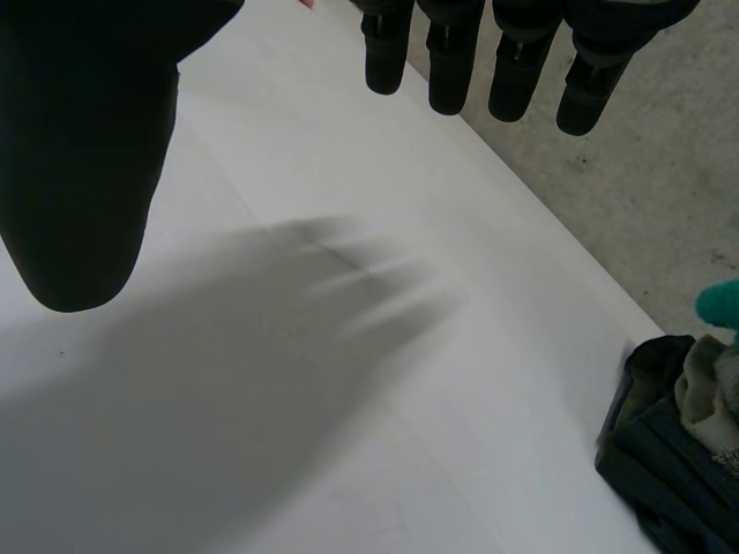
Prompt: depth from camera for the surface at (542, 113)
Measure in cm. Round it. Reply in plain English.
Response: Roughly 64 centimetres.

Prompt: Is the surface at (305, 281) or the surface at (24, 418) the nearer one? Reply in plain English.
Response: The surface at (24, 418) is nearer the lens.

Prompt: If you stretched a string from the surface at (226, 35) straight to the surface at (542, 113), how long would it be, in cm? Round it. Reply in plain English.
Response: ~47 centimetres

Prompt: What distance is the surface at (226, 35) from the camera at, in cm? Round it. Reply in plain English.
Response: Around 33 centimetres.

Prompt: How far does the surface at (502, 217) lie from the point of view of this shot, in cm? Round it. Reply in plain English.
Response: Approximately 47 centimetres.

Prompt: For this image, determine the depth of the surface at (136, 432). Measure in cm. Round it. Reply in plain English.
Response: Depth: 12 centimetres.

Prompt: depth of the surface at (231, 282)
Measure in cm. Round it. Reply in plain English.
Response: Roughly 18 centimetres from the viewpoint.

Prompt: How far off is the surface at (502, 217) from the surface at (231, 282), in cm? Round it. Reply in plain English.
Response: Around 35 centimetres, point to point.

